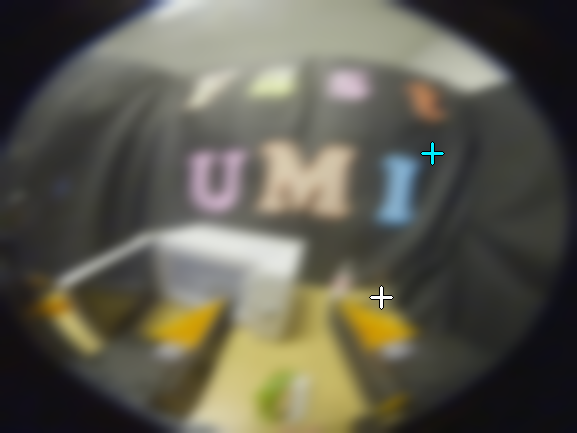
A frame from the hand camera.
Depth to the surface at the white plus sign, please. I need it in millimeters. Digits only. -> 563
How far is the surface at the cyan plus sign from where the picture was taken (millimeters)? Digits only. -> 626
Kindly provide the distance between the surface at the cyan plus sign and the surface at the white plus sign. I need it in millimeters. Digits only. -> 712
